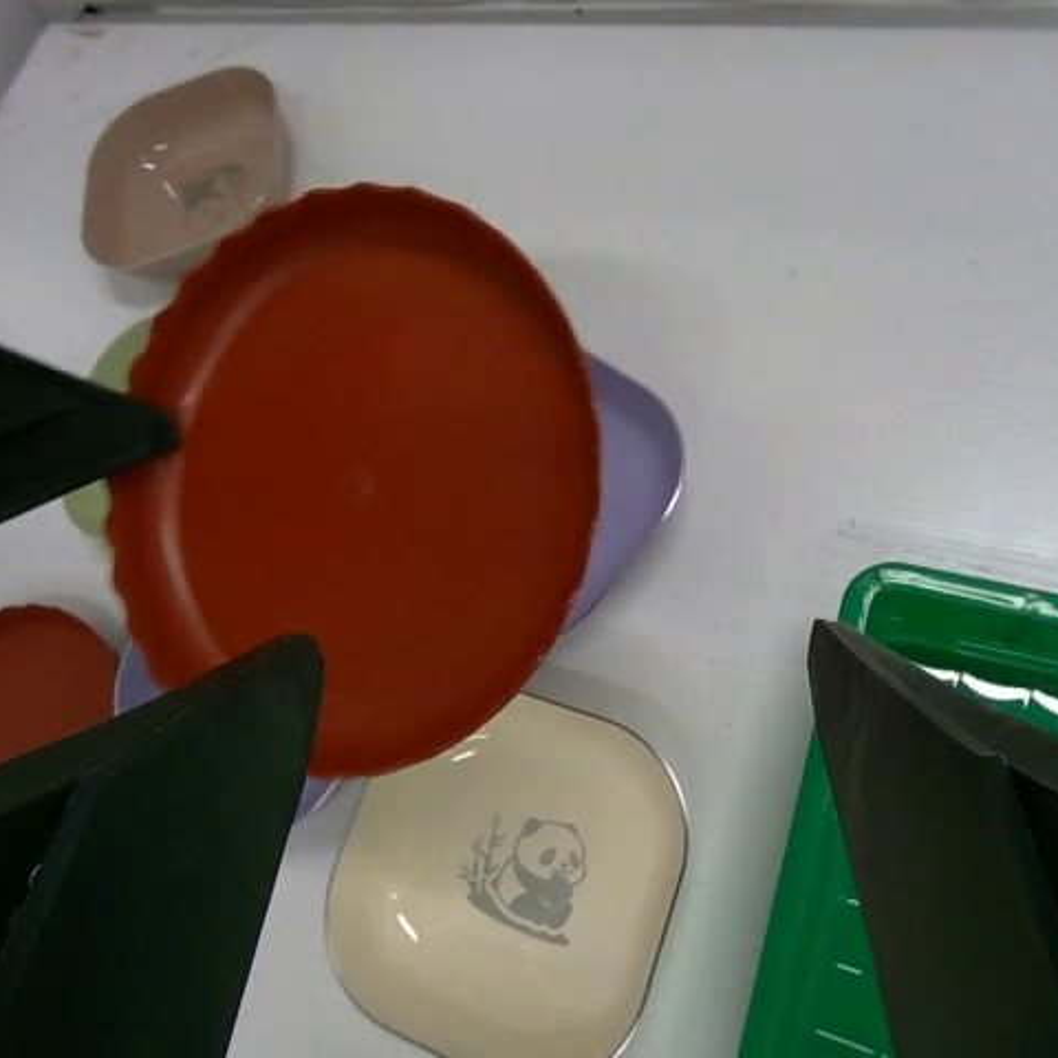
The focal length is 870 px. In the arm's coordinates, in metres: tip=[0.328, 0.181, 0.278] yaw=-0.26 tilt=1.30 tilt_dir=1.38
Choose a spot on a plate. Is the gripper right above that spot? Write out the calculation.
Plate: at (378, 486)
Going straight down, the gripper lands at: (740, 810)
Gap right in the picture ≈ -0.075 m
Gap up in the picture ≈ 0.071 m
Picture right, in the arm's axes = (cos(yaw), sin(yaw)) = (cos(-0.26), sin(-0.26)) = (0.966, -0.257)
Picture up, in the arm's axes = (-sin(yaw), cos(yaw)) = (0.257, 0.966)
Move = gap right * picture right + gap up * picture up = -0.075 * (0.966, -0.257) + 0.071 * (0.257, 0.966) = (-0.054, 0.088) m
Goal = tip + move = (0.328, 0.181) + (-0.054, 0.088) = (0.274, 0.269) m
Length of the move = sqrt((-0.054)^2 + 0.088^2) = 0.103 m
Lined up (within 0.02 m)? 0.103 >= 0.02, so no
